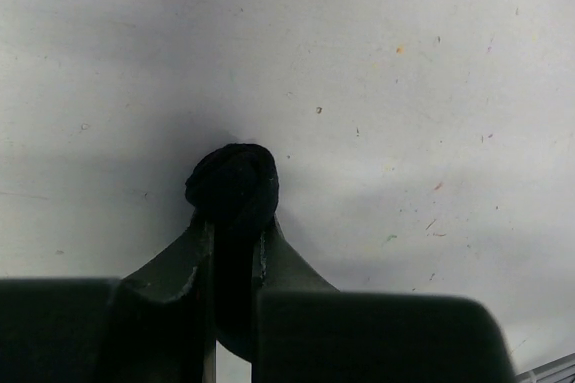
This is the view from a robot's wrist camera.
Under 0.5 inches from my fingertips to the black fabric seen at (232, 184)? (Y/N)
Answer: N
